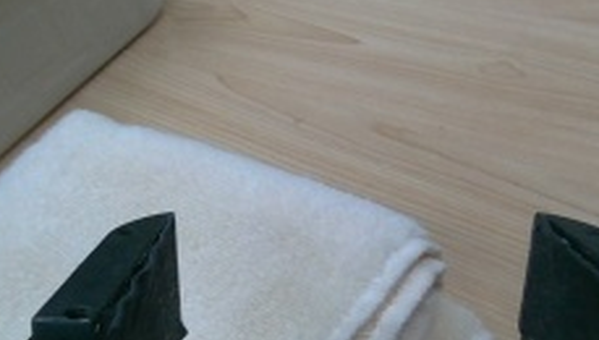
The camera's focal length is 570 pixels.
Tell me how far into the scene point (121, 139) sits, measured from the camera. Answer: Approximately 18.8 centimeters.
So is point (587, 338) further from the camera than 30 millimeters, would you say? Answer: Yes.
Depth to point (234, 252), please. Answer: Approximately 16.0 centimeters.
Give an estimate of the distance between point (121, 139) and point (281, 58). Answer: Approximately 13.1 centimeters.
